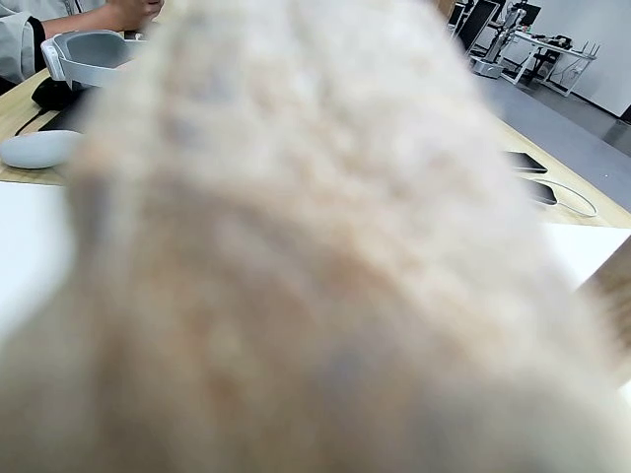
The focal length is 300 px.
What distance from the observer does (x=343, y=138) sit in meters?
0.062

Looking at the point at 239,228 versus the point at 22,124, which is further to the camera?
the point at 22,124

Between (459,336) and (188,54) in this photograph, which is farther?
(188,54)

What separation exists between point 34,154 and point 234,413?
44.1cm

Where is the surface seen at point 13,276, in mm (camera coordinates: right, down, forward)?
(-258, 28, 255)

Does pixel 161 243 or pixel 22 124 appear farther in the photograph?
pixel 22 124

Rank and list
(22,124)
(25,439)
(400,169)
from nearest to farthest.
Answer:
(25,439)
(400,169)
(22,124)

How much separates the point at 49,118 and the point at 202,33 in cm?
53.6

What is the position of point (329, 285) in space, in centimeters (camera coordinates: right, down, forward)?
(0.3, 0.7, 5.0)

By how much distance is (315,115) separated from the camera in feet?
0.209

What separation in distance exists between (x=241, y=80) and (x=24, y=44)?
2.533 ft

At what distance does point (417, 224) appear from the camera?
5.5cm

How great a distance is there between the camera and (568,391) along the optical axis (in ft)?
0.134

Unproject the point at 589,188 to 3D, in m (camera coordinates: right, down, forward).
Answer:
(0.601, -0.121, 0.649)

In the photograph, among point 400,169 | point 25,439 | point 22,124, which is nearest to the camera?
point 25,439

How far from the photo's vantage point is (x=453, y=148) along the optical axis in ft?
0.218

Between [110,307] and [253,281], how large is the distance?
0.073 ft

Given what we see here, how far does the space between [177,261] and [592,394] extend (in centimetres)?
6.6

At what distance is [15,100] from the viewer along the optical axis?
0.460 m

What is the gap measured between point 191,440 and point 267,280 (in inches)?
0.99

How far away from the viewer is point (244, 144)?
60mm

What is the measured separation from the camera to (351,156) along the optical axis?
0.199ft

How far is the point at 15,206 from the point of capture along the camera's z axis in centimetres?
30.7
